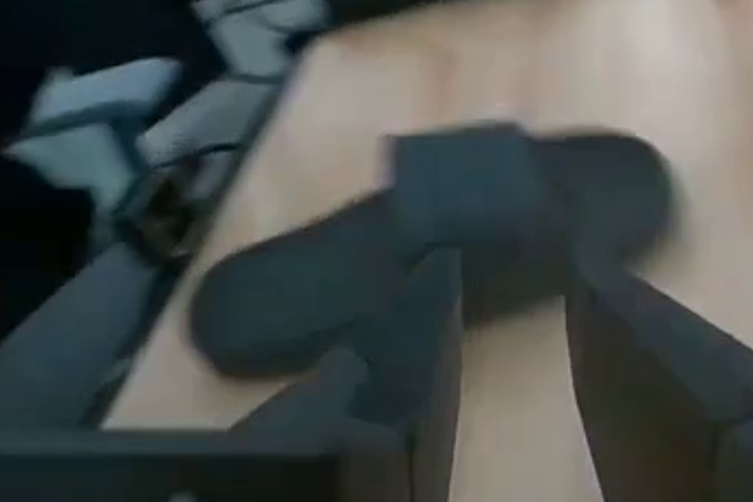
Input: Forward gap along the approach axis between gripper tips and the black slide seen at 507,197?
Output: roughly 6.9 inches
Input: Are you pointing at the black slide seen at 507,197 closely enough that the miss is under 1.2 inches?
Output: no
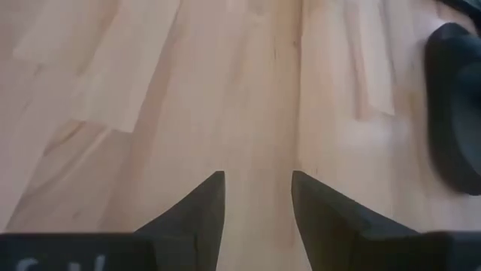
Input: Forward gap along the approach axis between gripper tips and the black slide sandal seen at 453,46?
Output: roughly 10.1 inches
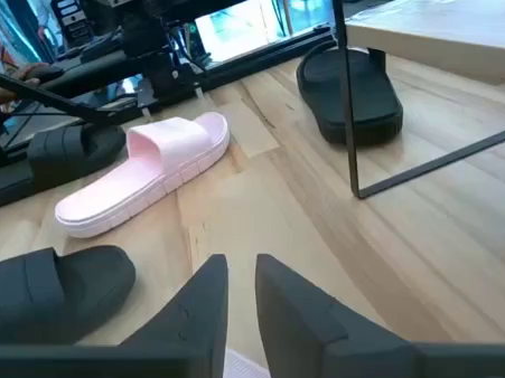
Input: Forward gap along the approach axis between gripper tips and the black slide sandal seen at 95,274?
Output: roughly 6.6 inches
